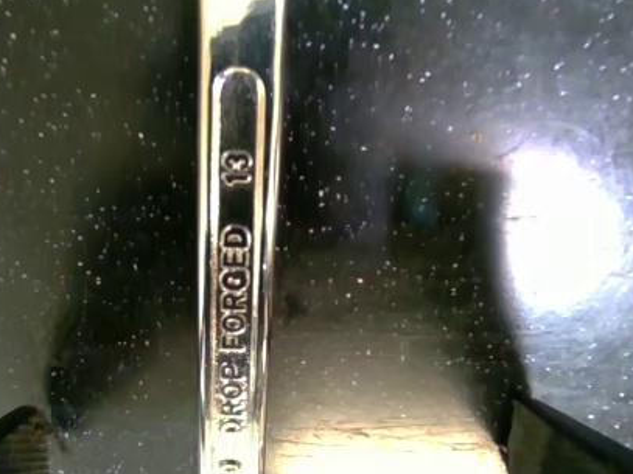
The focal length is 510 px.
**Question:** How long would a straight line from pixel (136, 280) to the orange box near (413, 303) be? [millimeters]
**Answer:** I don't see the orange box anywhere in the frame.

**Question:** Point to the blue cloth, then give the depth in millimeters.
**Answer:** I can't find the blue cloth in this picture.

**Question:** Compute the depth of pixel (265, 81) in camera coordinates. [millimeters]
**Answer:** About 76 mm from the camera.

**Question:** Locate the wrench and estimate the distance from the camera (millimeters).
**Answer:** (241, 280), 86 mm

